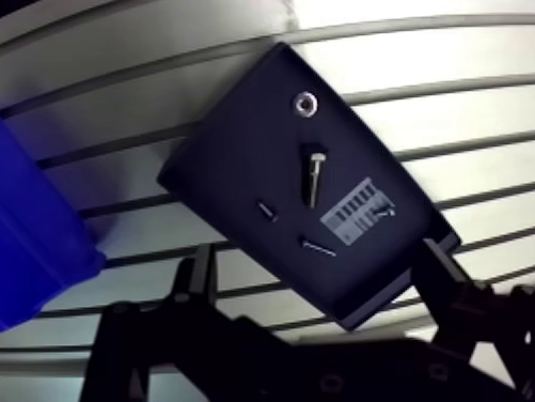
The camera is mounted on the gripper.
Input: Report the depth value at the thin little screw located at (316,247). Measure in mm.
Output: 320 millimetres
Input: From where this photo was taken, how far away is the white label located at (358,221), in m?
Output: 0.314 metres
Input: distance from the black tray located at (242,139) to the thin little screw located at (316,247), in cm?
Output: 10.4 centimetres
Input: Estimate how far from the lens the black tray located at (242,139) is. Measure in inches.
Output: 11.4 inches
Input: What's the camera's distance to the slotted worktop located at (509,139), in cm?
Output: 29.2 centimetres
